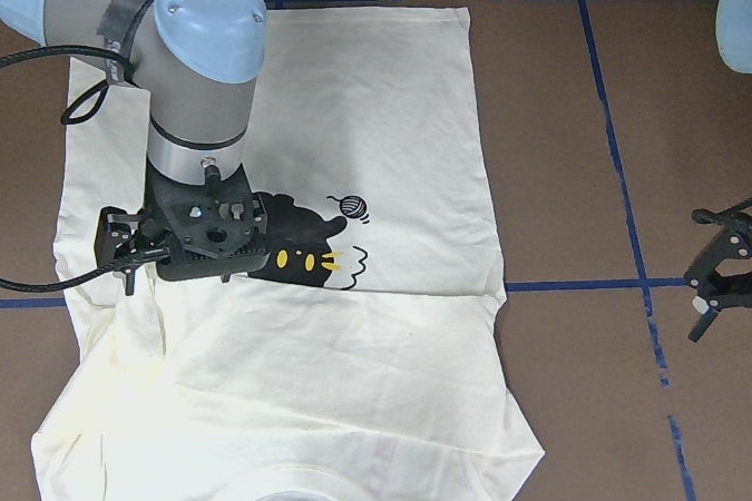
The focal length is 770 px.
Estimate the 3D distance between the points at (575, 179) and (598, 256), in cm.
9.7
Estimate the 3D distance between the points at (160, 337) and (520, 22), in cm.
60.2
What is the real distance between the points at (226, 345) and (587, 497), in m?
0.392
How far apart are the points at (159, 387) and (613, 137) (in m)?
0.600
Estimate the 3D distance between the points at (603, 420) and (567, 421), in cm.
3.7
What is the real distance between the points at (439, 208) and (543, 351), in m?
0.193
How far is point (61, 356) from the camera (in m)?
0.794
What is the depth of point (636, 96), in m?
0.966
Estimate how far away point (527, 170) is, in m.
0.916
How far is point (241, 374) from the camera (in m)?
0.788
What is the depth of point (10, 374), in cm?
78.3
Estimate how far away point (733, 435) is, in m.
0.789
